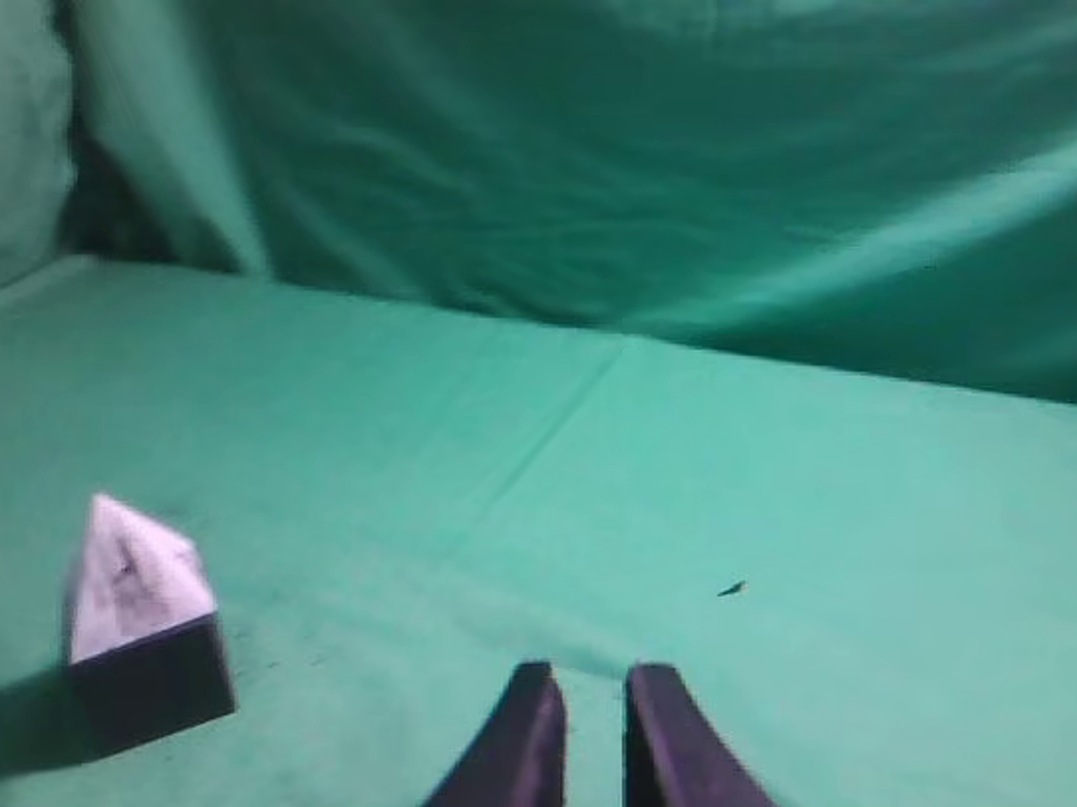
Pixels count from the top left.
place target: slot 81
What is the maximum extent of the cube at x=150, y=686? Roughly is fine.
Approximately 11 cm.
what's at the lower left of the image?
A block with a pale top and dark side
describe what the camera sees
A small block with a pale top and dark side sits on a green cloth-like surface with a green sheet behind it, and two dark gripper fingers poke in at the bottom.
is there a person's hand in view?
No
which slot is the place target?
Slot 81
